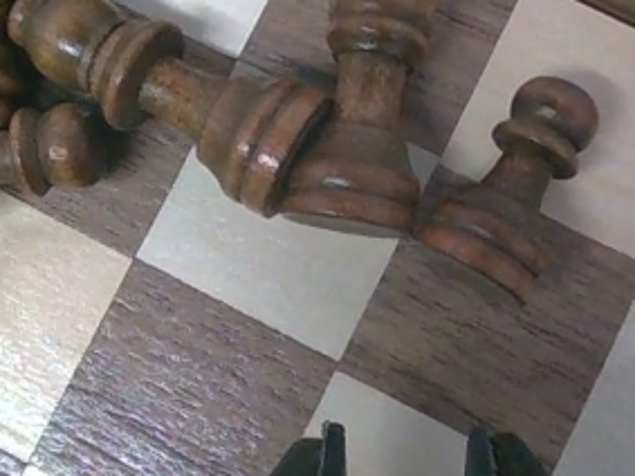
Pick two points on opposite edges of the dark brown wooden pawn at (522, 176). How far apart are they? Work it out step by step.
Physical size ≈ 2.6 cm
Opposite edges: (471, 265), (575, 87)
Apparent size = √((575 - 471)² + (265 - 87)²) = 206 px
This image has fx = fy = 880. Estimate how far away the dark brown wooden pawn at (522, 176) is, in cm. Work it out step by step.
Depth = focal length × physical size / apparent size = 880 × 2.6 / 206 = 11.1 cm
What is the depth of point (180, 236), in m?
0.117
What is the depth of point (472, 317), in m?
0.114
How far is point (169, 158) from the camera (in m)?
0.118
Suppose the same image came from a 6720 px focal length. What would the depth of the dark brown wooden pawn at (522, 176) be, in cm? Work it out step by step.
Depth = focal length × physical size / apparent size = 6720 × 2.6 / 206 = 84.8 cm
